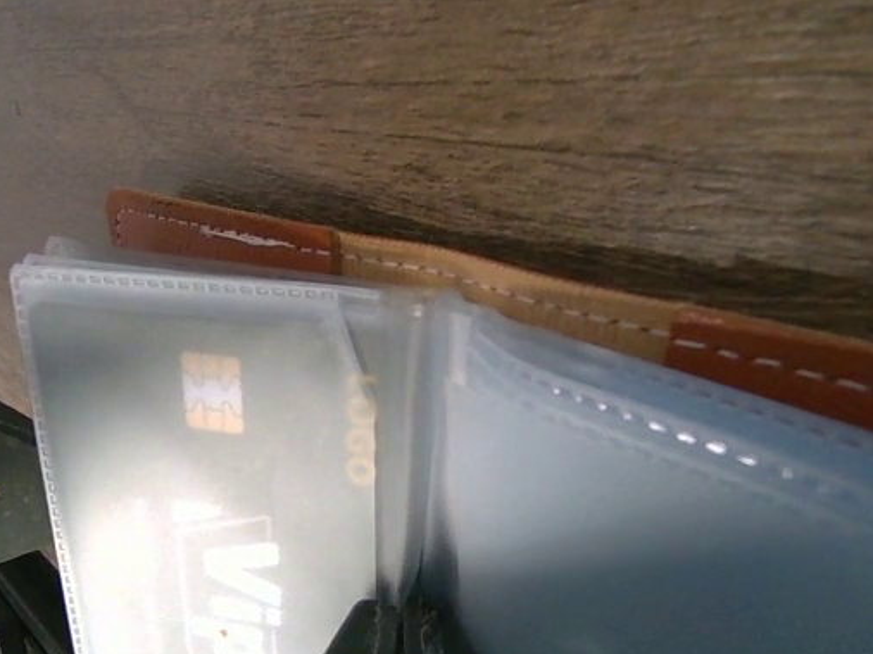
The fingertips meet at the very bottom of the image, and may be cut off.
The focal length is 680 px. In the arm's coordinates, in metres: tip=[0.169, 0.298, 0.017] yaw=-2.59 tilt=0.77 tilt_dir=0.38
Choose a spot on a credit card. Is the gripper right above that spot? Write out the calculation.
Credit card: pixel (221, 503)
Going straight down, the gripper lands at: (427, 623)
Gap right in the picture ≈ -0.021 m
Gap up in the picture ≈ 0.019 m
Picture right, in the arm's axes = (cos(yaw), sin(yaw)) = (cos(-2.59), sin(-2.59)) = (-0.852, -0.524)
Picture up, in the arm's axes = (-sin(yaw), cos(yaw)) = (0.524, -0.852)
Move = gap right * picture right + gap up * picture up = -0.021 * (-0.852, -0.524) + 0.019 * (0.524, -0.852) = (0.028, -0.005) m
Target = tip + move = (0.169, 0.298) + (0.028, -0.005) = (0.197, 0.293) m
Distance to move = sqrt(0.028^2 + (-0.005)^2) = 0.028 m
Lined up (within 0.02 m)? 0.028 >= 0.02, so no
